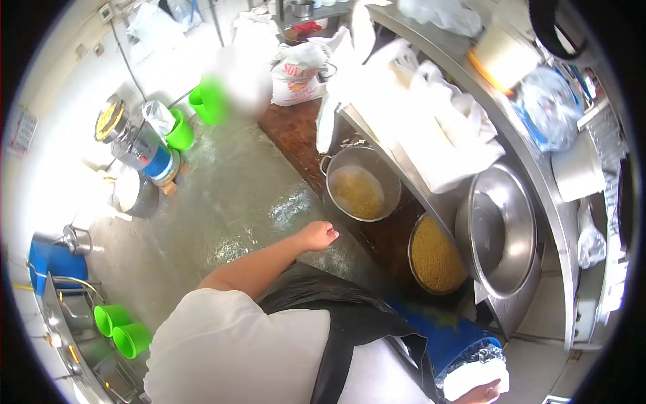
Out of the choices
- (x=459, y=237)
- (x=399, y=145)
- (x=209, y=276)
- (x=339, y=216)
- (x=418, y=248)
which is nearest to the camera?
(x=209, y=276)

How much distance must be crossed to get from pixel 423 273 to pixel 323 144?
3.137 feet

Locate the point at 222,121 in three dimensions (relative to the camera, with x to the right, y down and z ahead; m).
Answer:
(-0.827, -0.731, 1.549)

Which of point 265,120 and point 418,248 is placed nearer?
point 418,248

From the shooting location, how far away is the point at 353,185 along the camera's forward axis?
4.391ft

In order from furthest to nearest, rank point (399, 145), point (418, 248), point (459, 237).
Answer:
1. point (418, 248)
2. point (399, 145)
3. point (459, 237)

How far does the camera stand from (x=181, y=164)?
1.44 meters

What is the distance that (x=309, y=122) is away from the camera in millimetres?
1559

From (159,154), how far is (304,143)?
44.02 inches

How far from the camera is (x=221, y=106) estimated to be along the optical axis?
1.47 meters

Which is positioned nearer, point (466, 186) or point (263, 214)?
point (466, 186)

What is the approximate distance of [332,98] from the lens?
723 millimetres

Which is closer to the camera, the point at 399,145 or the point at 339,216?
the point at 399,145

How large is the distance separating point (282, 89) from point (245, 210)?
0.93 m

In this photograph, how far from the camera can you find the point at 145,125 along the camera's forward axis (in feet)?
2.92

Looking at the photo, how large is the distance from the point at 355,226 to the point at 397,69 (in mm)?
1010

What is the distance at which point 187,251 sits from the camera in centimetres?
133.8

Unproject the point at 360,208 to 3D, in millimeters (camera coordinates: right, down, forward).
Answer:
(264, 18, 1299)

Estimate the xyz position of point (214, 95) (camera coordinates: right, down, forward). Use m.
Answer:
(-0.877, -0.930, 1.413)

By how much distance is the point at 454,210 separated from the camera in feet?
2.26

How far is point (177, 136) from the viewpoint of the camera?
133.1 cm

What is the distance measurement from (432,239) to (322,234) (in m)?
0.91

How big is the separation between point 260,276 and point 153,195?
1565 millimetres
